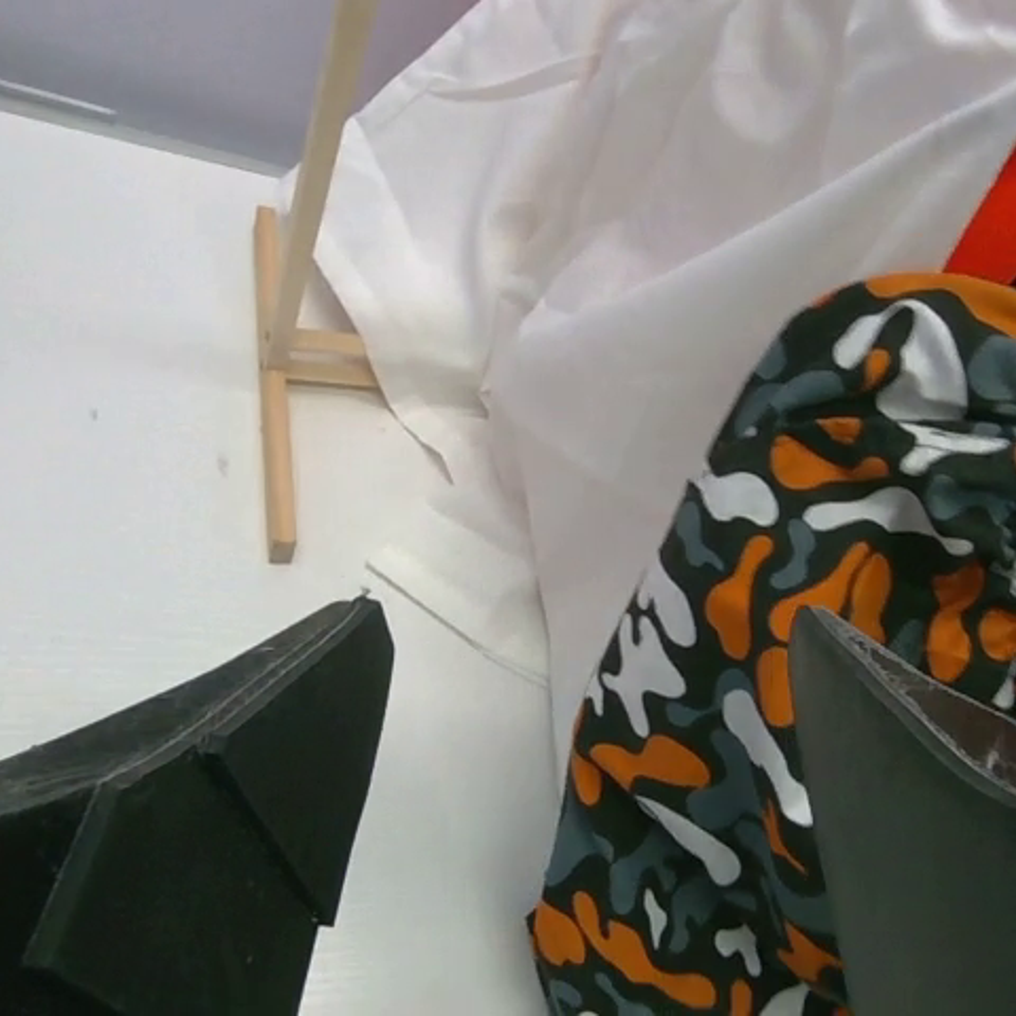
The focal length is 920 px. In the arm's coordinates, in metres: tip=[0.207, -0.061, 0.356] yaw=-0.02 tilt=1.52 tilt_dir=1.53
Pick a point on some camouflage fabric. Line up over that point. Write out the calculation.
Camouflage fabric: at (959, 492)
Spot straight below the gripper: (276, 970)
Gap right in the image: about 0.130 m
Gap up in the image: about 0.092 m
Image right, in the arm's axes = (cos(yaw), sin(yaw)) = (cos(-0.02), sin(-0.02)) = (1.000, -0.020)
Image up, in the arm's axes = (-sin(yaw), cos(yaw)) = (0.020, 1.000)
Move = gap right * image right + gap up * image up = 0.130 * (1.000, -0.020) + 0.092 * (0.020, 1.000) = (0.132, 0.089) m
New position = tip + move = (0.207, -0.061) + (0.132, 0.089) = (0.339, 0.028) m
Length of the move = sqrt(0.132^2 + 0.089^2) = 0.159 m
Lined up before the move (within 0.02 m)? 0.159 >= 0.02, so no
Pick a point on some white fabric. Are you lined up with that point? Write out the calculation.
White fabric: at (636, 168)
Spot straight below the gripper: (276, 970)
Gap right in the image: about 0.070 m
Gap up in the image: about 0.343 m
Image right, in the arm's axes = (cos(yaw), sin(yaw)) = (cos(-0.02), sin(-0.02)) = (1.000, -0.020)
Image up, in the arm's axes = (-sin(yaw), cos(yaw)) = (0.020, 1.000)
Move = gap right * image right + gap up * image up = 0.070 * (1.000, -0.020) + 0.343 * (0.020, 1.000) = (0.077, 0.342) m
New position = tip + move = (0.207, -0.061) + (0.077, 0.342) = (0.284, 0.281) m
Length of the move = sqrt(0.077^2 + 0.342^2) = 0.351 m
Lined up (within 0.02 m)? 0.351 >= 0.02, so no
